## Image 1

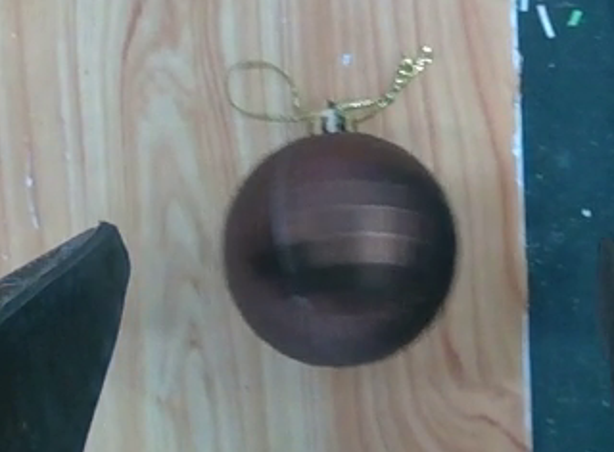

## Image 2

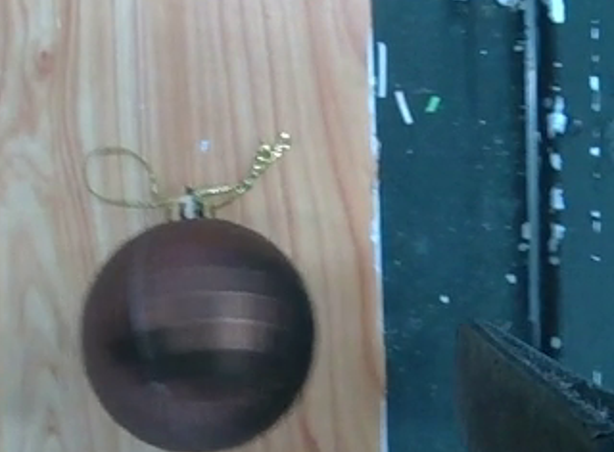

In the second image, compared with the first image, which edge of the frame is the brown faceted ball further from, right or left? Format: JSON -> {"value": "right"}
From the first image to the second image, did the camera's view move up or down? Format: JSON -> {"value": "up"}
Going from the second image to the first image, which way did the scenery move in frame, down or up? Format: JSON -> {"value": "up"}
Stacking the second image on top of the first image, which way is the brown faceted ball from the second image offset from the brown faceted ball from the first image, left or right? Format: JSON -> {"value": "left"}
